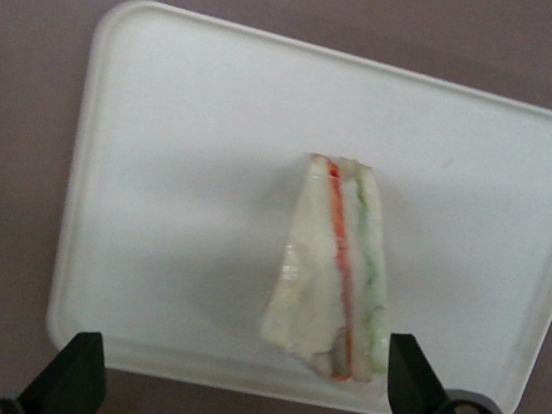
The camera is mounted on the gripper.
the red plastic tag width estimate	No red plastic tag in this image.
